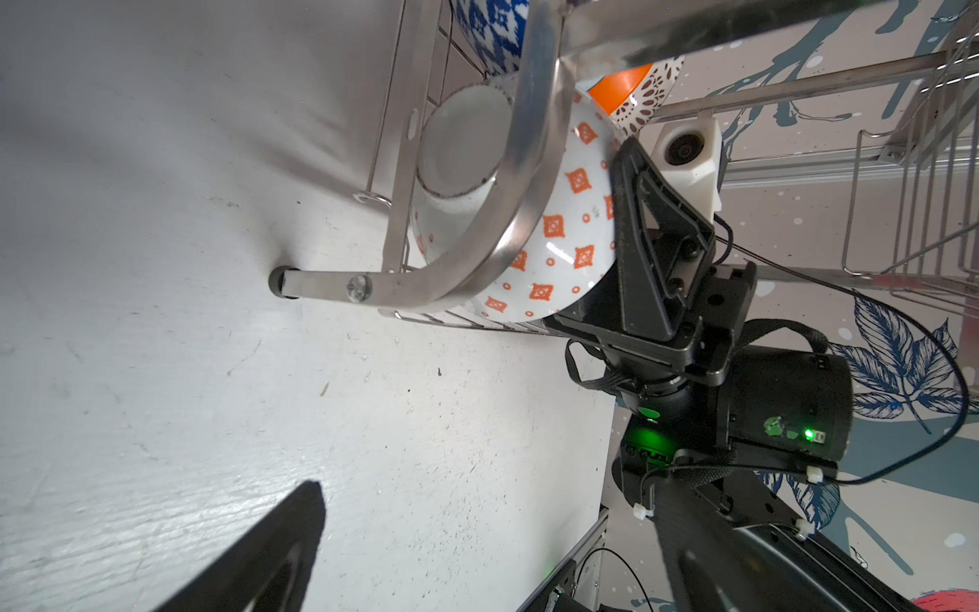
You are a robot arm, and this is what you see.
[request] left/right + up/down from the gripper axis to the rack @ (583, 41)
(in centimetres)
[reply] right 2.4 centimetres and up 10.3 centimetres
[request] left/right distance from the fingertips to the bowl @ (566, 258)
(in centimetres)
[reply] right 3.1 centimetres
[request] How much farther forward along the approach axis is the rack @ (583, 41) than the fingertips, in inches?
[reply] ~1.6 inches
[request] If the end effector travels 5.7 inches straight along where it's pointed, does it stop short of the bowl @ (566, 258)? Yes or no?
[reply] no
